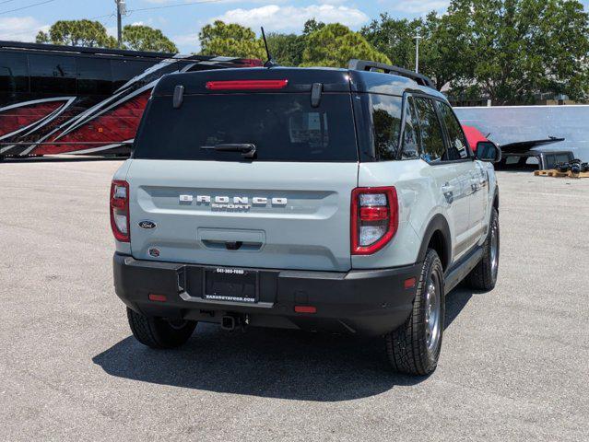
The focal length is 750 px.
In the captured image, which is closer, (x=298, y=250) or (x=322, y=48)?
(x=298, y=250)

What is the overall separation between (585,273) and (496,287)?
4.59ft

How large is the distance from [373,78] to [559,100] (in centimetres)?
6278

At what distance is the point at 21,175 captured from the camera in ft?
72.7

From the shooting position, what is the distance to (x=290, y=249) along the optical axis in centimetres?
426

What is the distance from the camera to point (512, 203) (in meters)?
15.7

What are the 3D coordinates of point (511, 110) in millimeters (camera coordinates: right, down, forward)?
(7700, -3916, 26703)

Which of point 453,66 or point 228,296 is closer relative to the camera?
point 228,296

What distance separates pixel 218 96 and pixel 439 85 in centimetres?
7102

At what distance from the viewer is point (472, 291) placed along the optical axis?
7277mm

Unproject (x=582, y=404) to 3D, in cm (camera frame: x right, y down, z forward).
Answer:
(163, 104, 426)

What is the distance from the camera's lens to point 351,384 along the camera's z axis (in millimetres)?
4637

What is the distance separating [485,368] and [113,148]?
26.5 metres

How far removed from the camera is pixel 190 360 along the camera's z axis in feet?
16.8

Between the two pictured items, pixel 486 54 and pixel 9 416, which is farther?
pixel 486 54

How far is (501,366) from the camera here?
16.2 feet

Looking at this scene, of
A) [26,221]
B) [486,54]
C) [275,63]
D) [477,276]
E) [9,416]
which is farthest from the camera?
[486,54]

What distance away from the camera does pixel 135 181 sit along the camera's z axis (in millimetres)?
4598

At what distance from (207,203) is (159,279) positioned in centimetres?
54

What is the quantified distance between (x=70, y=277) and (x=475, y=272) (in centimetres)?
413

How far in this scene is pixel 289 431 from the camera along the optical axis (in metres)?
3.89

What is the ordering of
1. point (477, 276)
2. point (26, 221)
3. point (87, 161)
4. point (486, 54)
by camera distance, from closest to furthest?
point (477, 276), point (26, 221), point (87, 161), point (486, 54)

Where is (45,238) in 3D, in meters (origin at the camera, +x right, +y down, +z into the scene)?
(-3.47, 0.25, 10.47)
